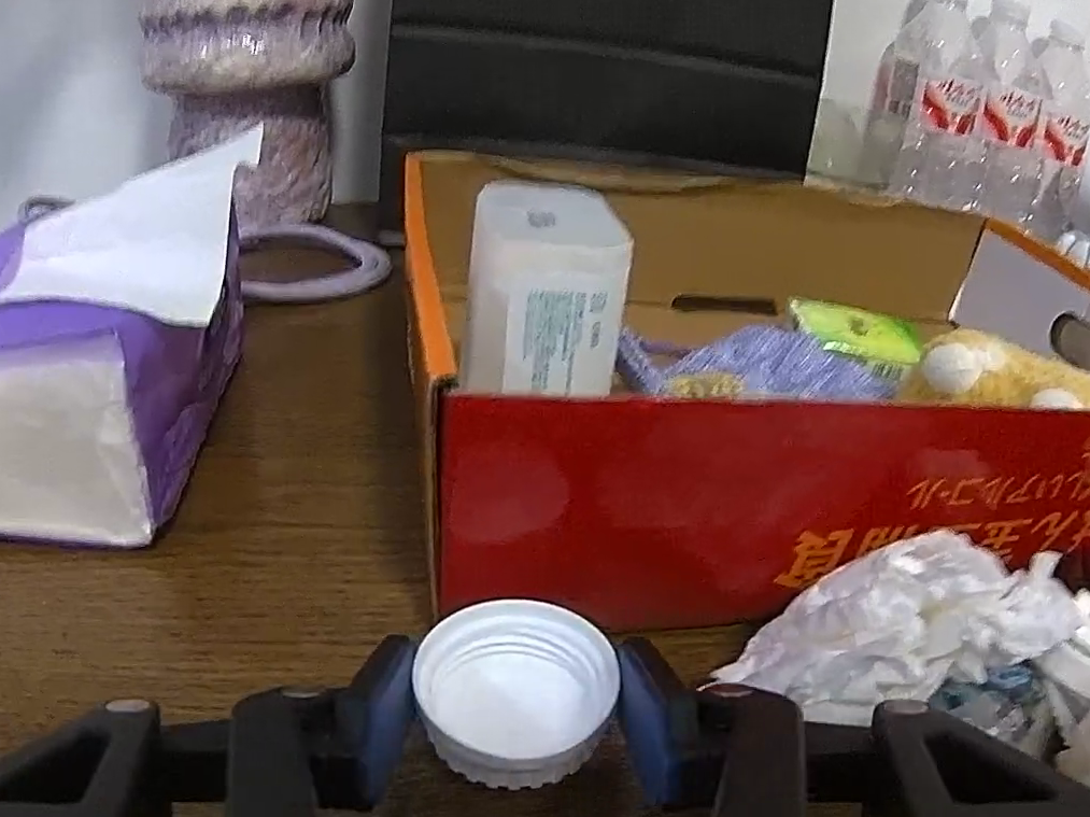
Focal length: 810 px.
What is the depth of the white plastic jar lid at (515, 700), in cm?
14.6
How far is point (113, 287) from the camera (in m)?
0.194
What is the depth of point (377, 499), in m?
0.243
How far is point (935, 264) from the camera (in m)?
0.401
